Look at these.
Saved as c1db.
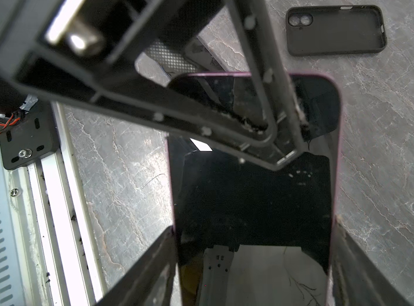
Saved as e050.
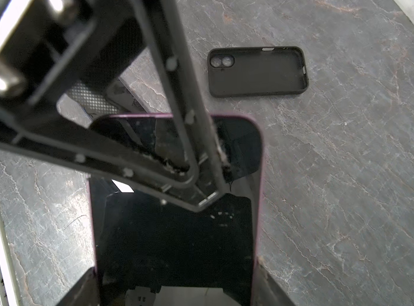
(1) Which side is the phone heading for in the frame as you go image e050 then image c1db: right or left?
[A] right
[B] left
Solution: A
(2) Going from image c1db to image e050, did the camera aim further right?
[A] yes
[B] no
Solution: A
